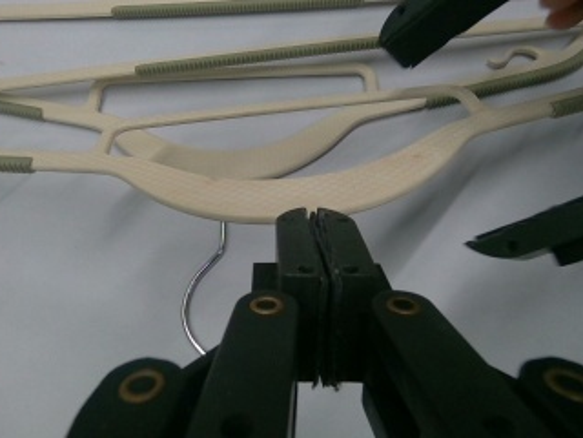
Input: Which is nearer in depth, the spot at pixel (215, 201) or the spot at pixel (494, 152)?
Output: The spot at pixel (215, 201) is closest.
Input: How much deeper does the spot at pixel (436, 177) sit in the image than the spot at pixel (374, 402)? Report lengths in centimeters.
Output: Estimated 11.6cm.
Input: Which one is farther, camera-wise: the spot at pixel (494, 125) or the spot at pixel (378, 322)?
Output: My answer is the spot at pixel (494, 125).
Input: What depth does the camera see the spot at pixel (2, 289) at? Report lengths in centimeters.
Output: About 17.1cm.
